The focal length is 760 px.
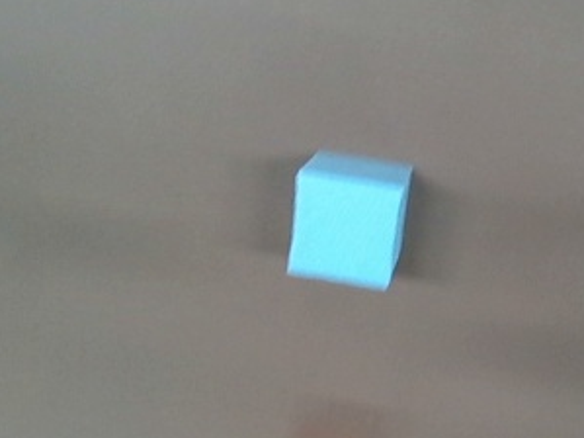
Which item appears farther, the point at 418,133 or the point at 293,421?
the point at 293,421

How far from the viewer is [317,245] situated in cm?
42.6

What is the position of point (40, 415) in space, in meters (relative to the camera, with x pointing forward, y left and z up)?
(0.575, 0.182, -0.144)

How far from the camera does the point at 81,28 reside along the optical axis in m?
0.490

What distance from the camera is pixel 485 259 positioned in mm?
472

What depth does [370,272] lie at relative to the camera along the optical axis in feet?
1.391

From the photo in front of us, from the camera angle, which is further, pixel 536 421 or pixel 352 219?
pixel 536 421

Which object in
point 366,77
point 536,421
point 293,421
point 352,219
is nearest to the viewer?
point 352,219

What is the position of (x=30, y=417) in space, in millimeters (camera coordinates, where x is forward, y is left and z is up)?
(577, 190, -146)

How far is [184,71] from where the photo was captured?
483 mm

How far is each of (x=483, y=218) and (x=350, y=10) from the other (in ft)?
0.487

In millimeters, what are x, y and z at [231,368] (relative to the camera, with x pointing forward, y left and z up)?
(531, 41, -104)

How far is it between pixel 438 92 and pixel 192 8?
155 millimetres

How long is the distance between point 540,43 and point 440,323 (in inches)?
7.35

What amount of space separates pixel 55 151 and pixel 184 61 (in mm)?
106

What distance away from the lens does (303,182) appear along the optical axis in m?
0.418

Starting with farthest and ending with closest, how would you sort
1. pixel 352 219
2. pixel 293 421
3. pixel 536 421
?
pixel 293 421 → pixel 536 421 → pixel 352 219

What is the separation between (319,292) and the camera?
1.649ft

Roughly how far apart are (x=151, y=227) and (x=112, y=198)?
0.031 metres

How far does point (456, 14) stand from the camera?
438mm

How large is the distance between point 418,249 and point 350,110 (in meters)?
0.097

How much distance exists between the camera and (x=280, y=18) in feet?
1.515
